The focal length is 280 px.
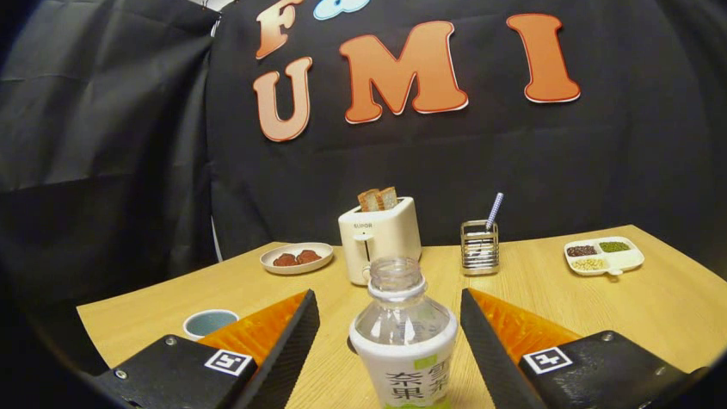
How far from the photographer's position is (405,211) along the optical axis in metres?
0.552

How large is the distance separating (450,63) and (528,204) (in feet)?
1.405

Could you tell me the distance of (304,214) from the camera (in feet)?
2.810

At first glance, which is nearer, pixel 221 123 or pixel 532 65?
pixel 532 65

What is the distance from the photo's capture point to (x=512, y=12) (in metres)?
0.464

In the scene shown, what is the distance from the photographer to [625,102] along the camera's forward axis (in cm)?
40.2

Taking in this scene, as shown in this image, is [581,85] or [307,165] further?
[307,165]

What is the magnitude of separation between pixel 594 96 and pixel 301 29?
0.900 m

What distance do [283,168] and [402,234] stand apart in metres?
0.518

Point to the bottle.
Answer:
(404, 357)

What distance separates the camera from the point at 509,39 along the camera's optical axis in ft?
1.605

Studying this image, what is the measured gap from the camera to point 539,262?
0.441 meters

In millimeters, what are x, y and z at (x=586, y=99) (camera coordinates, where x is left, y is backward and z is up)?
(-507, -451, 265)

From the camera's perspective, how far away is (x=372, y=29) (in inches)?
25.10

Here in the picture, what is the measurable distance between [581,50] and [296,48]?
840 millimetres

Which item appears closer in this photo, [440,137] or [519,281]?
[519,281]

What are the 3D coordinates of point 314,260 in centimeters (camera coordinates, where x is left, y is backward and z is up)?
(10.9, -60.6, -14.2)

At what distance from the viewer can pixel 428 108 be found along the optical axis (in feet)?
2.026
